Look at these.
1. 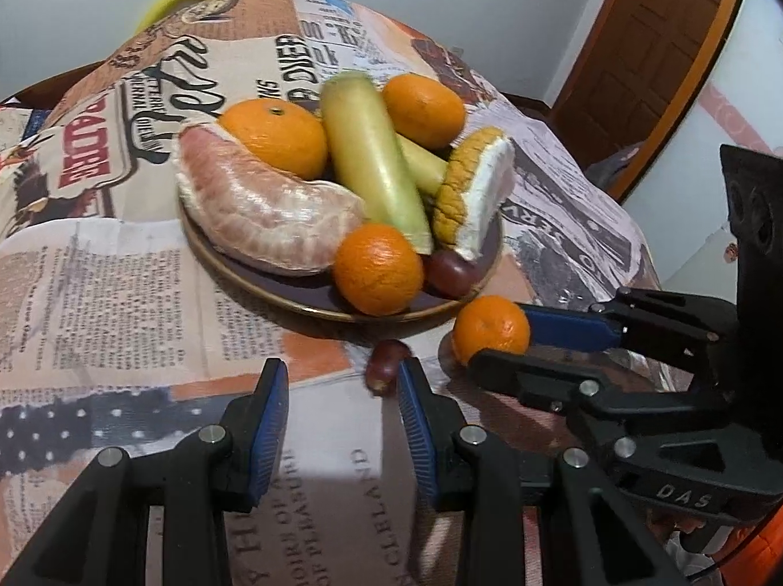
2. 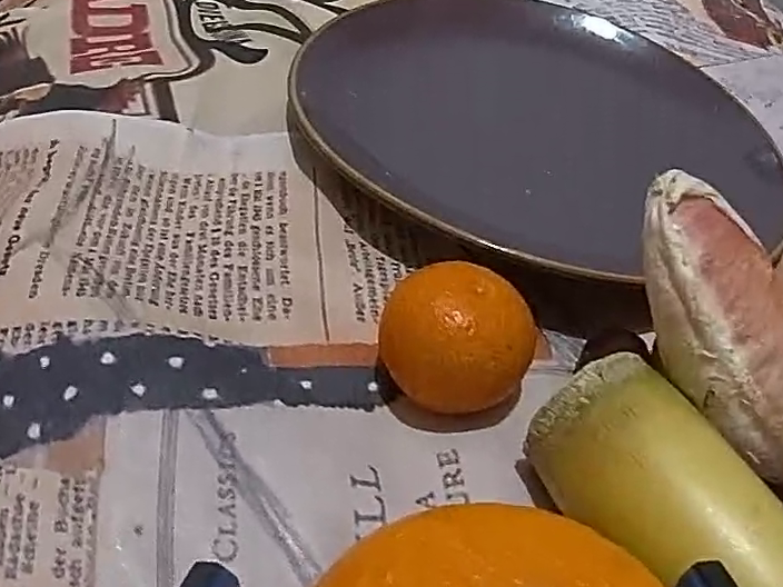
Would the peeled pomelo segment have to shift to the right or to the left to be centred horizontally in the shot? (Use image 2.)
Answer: left
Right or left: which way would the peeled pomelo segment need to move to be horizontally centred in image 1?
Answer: right
